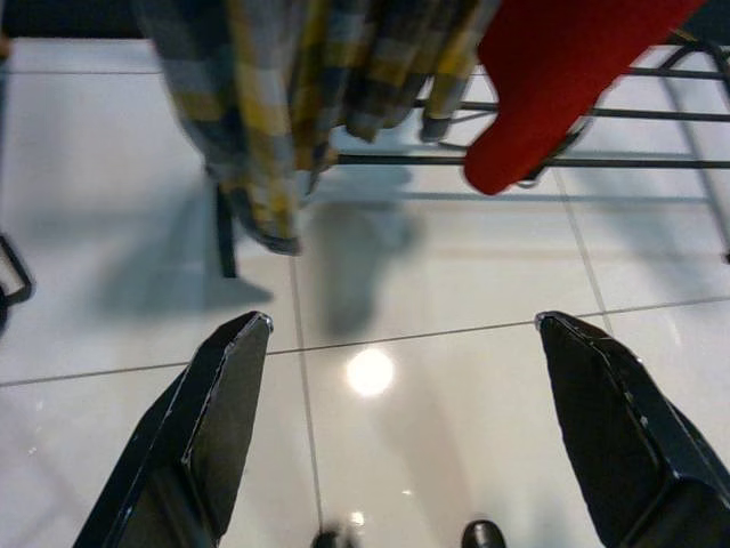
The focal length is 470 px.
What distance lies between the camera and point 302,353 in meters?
0.77

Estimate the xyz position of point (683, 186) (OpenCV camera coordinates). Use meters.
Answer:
(0.684, -0.187, 1.008)

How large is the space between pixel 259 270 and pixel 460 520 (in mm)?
516

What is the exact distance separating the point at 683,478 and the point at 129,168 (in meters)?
0.97

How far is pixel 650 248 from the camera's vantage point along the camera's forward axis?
93.1 cm

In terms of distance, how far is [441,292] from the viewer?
841 millimetres

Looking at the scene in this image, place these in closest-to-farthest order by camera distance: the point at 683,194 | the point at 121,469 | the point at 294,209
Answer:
the point at 121,469
the point at 294,209
the point at 683,194

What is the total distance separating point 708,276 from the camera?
3.018 ft

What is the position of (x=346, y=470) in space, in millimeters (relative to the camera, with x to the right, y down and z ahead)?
(-36, 299, 700)

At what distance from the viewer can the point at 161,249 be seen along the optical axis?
821 mm

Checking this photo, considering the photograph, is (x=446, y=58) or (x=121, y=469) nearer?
(x=121, y=469)

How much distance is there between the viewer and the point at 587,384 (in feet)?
0.29

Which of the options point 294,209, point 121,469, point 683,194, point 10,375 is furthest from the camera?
point 683,194

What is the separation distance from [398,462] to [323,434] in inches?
4.88

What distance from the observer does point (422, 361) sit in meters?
0.79

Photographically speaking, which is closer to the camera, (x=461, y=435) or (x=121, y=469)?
(x=121, y=469)

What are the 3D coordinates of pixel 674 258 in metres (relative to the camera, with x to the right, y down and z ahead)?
(0.612, -0.028, 0.928)

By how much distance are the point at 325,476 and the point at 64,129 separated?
2.624 feet

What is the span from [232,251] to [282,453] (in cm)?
33.9

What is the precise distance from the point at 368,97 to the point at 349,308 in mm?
358

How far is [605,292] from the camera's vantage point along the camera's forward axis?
2.882 ft

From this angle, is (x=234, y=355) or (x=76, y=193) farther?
(x=76, y=193)

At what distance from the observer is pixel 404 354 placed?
78.9cm
